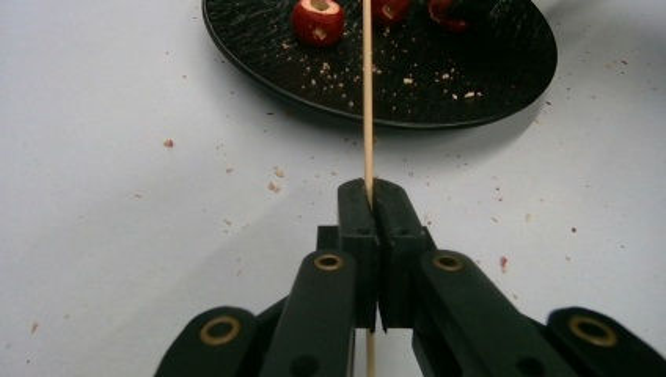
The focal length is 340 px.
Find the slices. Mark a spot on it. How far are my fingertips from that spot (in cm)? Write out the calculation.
Where the fingertips would meet: at (364, 208), depth ≈ 11.2 cm
Slices: at (318, 19), depth ≈ 18.2 cm
Forward = object depth - fingertip depth = 18.2 - 11.2 = 7.0 cm
Right of the fingertips ≈ -1.8 cm
Down from the fingertips ≈ -9.7 cm
Straight-line distance = √(forward² + right² + down²) = √(7.0² + (-1.8)² + (-9.7)²) = 12.1 cm
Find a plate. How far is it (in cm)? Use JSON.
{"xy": [486, 87], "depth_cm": 18.1}
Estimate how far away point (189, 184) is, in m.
0.15
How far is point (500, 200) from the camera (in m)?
0.16
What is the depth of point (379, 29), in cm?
21.3
